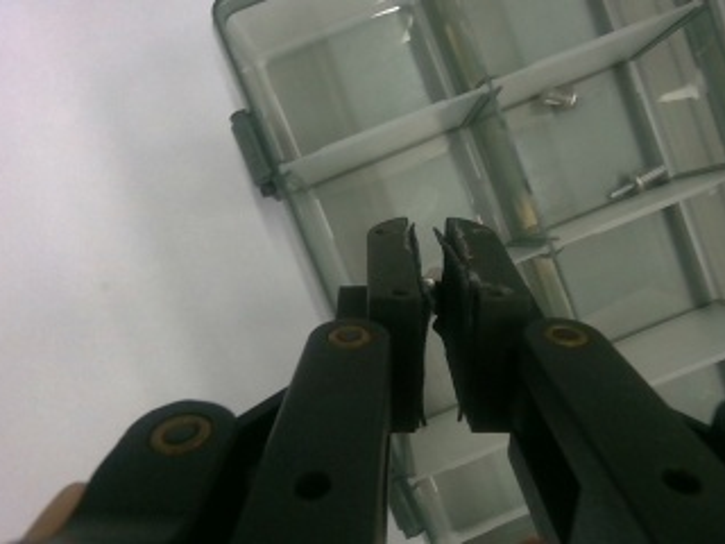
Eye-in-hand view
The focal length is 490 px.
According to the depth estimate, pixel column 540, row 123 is 174 millimetres from the camera.
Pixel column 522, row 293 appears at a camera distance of 80 millimetres.
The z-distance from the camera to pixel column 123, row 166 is 182 millimetres.
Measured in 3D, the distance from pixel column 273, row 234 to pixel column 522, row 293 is 118 millimetres.
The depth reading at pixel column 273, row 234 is 181 millimetres.
